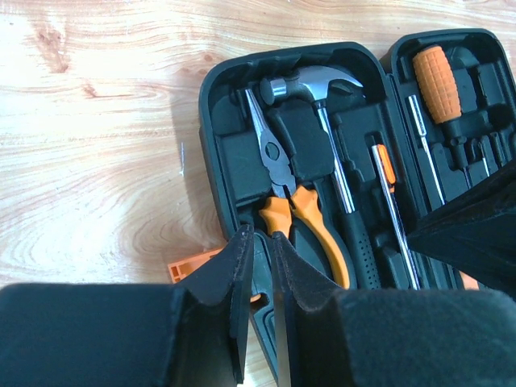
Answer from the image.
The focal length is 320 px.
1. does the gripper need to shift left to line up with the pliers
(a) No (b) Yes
(a)
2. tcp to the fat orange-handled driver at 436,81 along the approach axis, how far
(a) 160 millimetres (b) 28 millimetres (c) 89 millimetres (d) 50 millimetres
(a)
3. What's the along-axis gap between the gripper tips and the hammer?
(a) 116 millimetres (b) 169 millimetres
(a)
